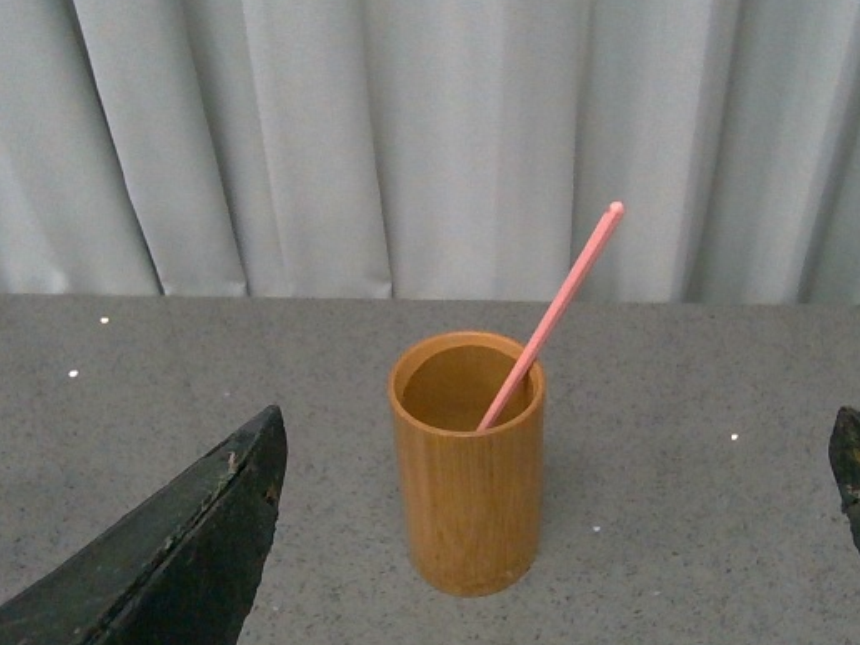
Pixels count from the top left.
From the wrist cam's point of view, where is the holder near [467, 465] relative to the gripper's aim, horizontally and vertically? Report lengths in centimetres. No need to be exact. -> Shift it 2 centimeters to the left and 17 centimeters down.
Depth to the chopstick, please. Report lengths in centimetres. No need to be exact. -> That's 34 centimeters.
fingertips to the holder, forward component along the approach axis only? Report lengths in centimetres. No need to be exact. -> The holder is 16 centimeters ahead.
